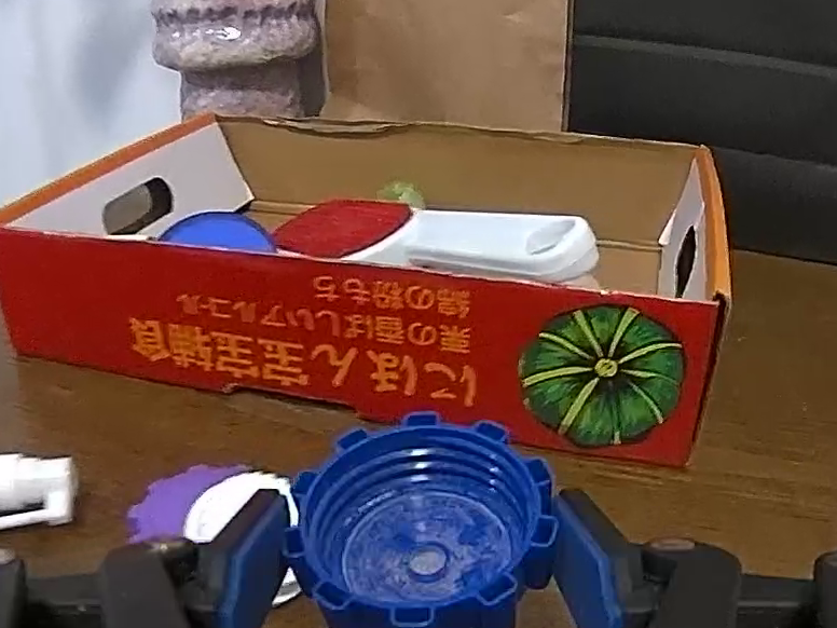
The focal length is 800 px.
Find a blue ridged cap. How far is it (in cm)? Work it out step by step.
Pixel: (421, 535)
Opposite edges: (298, 522), (554, 552)
Size in pixels = √((554 − 298)² + (552 − 522)²) = 258 px
True size ≈ 4.4 cm
Distance from the camera = focal length × true size / size in pixels = 800 × 4.4 / 258 = 13.6 cm
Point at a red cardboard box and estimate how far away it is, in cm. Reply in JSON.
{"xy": [577, 369], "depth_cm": 27.9}
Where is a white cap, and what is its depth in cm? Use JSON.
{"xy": [1, 491], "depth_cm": 24.6}
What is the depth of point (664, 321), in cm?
26.0
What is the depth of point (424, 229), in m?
0.348
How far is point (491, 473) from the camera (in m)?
0.148
